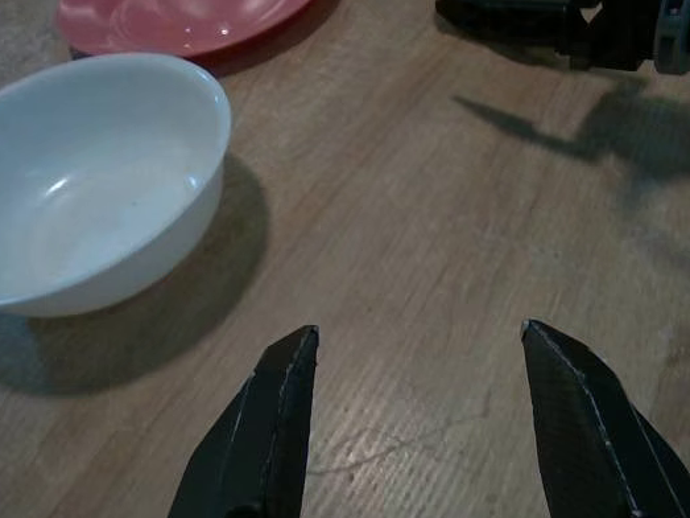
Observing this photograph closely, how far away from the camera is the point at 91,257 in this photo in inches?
10.27

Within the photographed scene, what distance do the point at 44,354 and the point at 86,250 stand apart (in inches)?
2.08

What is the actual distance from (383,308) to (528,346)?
11.9cm

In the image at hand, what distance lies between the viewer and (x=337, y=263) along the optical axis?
243mm

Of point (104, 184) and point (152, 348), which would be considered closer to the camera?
point (152, 348)

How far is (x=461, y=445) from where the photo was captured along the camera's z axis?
18.4cm

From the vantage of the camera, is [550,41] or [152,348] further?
[550,41]

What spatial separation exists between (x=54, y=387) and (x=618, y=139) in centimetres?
28.3

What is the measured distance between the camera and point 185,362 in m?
0.224

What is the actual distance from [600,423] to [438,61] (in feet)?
0.951

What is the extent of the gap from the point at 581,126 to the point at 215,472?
0.870 feet

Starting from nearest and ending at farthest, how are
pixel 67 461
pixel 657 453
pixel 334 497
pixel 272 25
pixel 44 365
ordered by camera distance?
1. pixel 657 453
2. pixel 334 497
3. pixel 67 461
4. pixel 44 365
5. pixel 272 25

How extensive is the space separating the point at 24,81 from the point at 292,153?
13.9 centimetres

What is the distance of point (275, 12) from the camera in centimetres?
37.6

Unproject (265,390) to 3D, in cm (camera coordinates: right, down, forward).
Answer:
(-1.2, 2.0, 8.4)

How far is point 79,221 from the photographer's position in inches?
10.88

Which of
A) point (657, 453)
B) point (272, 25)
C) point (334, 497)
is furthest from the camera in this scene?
point (272, 25)

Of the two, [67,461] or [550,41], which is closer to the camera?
[67,461]

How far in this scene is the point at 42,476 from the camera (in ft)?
0.666

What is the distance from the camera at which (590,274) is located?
0.219m

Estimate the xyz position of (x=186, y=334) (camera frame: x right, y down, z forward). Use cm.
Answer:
(-6.7, 3.2, 23.2)

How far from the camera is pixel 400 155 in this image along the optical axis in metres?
0.281

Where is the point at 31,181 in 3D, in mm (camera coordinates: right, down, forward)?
(-161, -39, 284)
